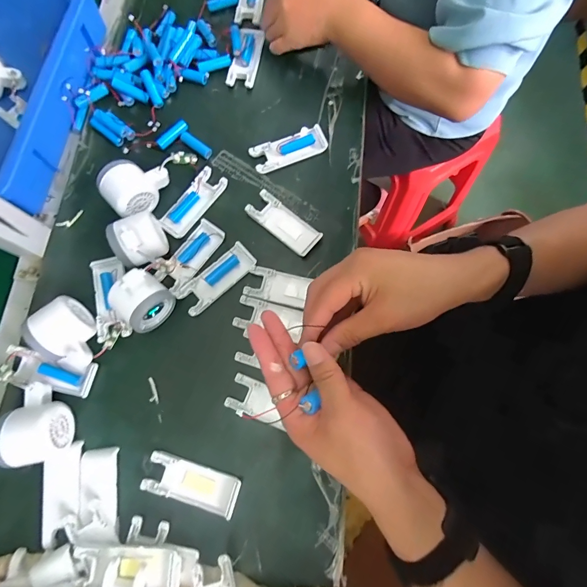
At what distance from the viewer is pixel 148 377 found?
413mm

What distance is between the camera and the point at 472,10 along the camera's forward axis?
385 millimetres

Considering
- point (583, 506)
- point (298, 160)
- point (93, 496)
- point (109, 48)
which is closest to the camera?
point (583, 506)

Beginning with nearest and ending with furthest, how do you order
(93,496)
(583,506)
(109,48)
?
(583,506)
(93,496)
(109,48)

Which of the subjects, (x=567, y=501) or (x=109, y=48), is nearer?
(x=567, y=501)

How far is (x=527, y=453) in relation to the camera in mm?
277

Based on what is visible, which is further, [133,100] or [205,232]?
[133,100]

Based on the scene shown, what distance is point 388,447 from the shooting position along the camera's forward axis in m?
0.245

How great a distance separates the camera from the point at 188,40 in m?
0.514

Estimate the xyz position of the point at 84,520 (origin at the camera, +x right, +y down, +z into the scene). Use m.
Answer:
(-0.222, 0.242, 0.363)

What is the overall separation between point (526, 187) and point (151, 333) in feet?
5.628

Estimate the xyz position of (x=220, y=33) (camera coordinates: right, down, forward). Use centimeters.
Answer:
(-11.5, -41.0, 53.7)

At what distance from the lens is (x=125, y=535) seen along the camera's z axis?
1.187ft

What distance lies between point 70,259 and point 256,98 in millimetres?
353

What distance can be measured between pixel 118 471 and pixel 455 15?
2.171ft

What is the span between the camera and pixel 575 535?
0.225 metres

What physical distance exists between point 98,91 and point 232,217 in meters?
0.282

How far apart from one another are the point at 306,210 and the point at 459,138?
44.7 cm

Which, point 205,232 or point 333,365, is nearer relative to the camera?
point 333,365

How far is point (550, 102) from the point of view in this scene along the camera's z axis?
4.830 ft

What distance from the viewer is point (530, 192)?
1.518 meters

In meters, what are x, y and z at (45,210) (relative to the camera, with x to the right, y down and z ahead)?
(-0.344, -0.116, 0.474)

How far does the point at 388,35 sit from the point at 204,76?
272 mm
